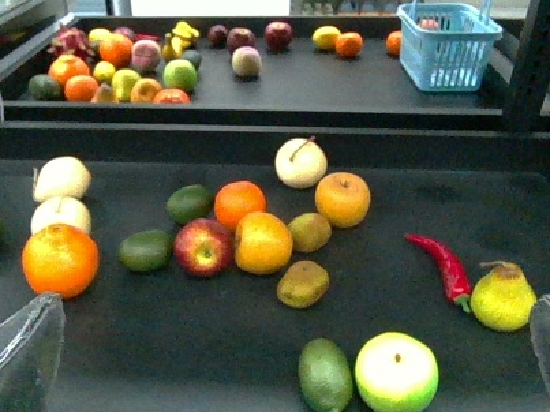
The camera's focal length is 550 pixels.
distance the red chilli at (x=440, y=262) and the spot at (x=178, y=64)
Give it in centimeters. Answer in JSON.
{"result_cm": 86.1}
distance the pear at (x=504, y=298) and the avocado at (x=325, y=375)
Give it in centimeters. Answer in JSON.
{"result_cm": 24.7}
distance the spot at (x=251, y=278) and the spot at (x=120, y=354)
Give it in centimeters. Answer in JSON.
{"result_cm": 20.4}
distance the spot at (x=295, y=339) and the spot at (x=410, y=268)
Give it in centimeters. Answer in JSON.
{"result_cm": 21.5}
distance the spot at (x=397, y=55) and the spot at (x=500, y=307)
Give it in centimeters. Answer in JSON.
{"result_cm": 112.1}
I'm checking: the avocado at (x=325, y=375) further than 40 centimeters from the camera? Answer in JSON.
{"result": true}
